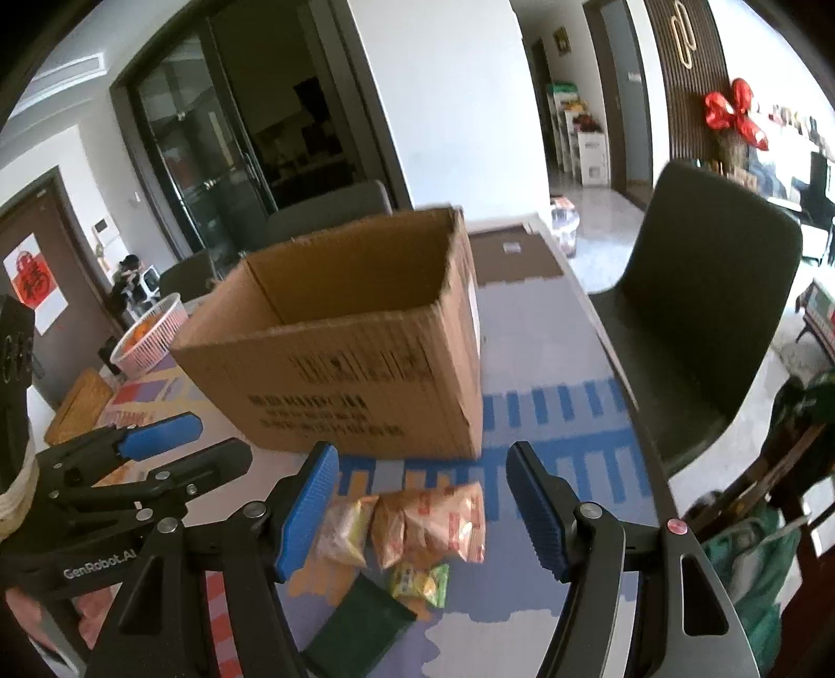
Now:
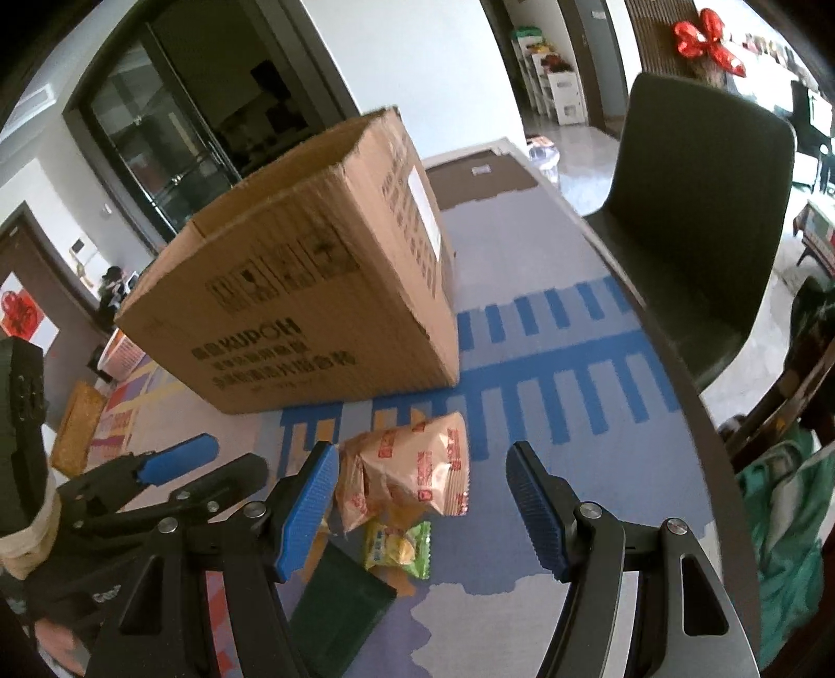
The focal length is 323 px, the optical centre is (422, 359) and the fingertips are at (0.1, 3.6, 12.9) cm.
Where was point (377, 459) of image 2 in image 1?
[417, 515]
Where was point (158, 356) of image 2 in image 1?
[209, 390]
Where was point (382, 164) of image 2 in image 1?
[459, 289]
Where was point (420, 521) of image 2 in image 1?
[441, 563]
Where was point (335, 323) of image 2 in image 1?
[398, 408]
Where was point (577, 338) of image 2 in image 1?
[579, 430]
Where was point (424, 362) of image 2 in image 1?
[458, 442]
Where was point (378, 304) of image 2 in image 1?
[439, 403]
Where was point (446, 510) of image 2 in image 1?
[469, 558]
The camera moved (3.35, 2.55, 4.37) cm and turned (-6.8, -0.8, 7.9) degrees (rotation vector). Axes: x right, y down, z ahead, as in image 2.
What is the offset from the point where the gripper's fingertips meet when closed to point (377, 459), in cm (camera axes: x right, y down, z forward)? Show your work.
Same point in image 1: (417, 515)
Lens distortion: small
Corrected for the turn = (417, 515) rotated by (6.8, 0.8, -7.9) degrees = (440, 469)
Shift in x = 440 - 377 = 63 px
Pixels from centre = 440 - 422 = 18 px
Depth = (focal length * move right - pixels from centre * move ahead) / shift = (323 * 3.35 - 18 * 4.37) / 63 = (1082.05 - 78.66) / 63 = 1003.39 / 63 = 15.9 cm
Right of the camera ~ -2.3 cm
Down from the camera ~ 5.2 cm
From the fingertips = (right, down, depth) - fingertips = (-2.3, 5.2, 15.9) - (0.1, 3.6, 12.9) = (-2.4, 1.6, 3.0) cm
Would the fingertips close on that exact spot? no
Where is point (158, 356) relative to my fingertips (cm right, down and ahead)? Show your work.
Same point in image 1: (209, 390)
Lens distortion: too large to triangulate
Depth by eye ~ 19.0 cm
Right of the camera ~ -20.6 cm
Down from the camera ~ -0.2 cm
From the fingertips = (right, down, depth) - fingertips = (-20.6, -0.2, 19.0) - (0.1, 3.6, 12.9) = (-20.7, -3.8, 6.1) cm
Would the fingertips close on that exact spot? no
